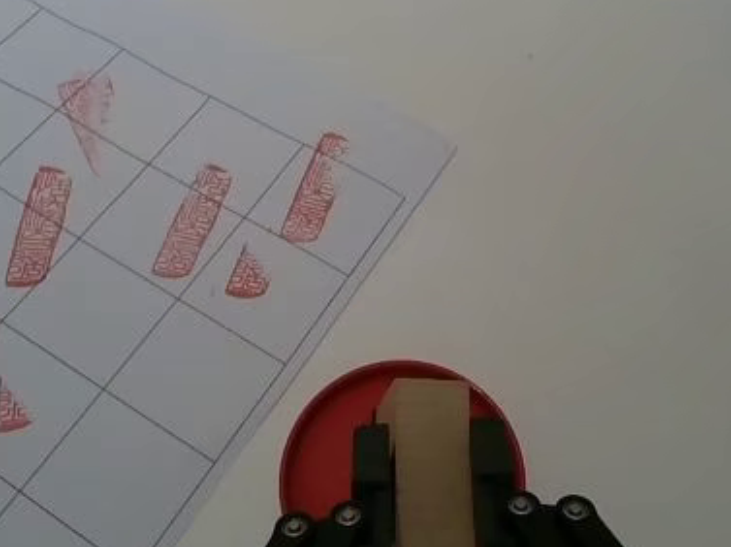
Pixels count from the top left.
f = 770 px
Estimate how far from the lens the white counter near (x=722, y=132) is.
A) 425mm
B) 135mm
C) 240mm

C

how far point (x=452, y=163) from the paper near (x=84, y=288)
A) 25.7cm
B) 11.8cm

B

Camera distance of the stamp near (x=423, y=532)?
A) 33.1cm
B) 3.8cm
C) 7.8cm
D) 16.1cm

D

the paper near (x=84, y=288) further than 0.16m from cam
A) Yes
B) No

A

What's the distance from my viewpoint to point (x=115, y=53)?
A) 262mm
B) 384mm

A

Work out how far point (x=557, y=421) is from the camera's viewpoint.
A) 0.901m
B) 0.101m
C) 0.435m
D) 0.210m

D

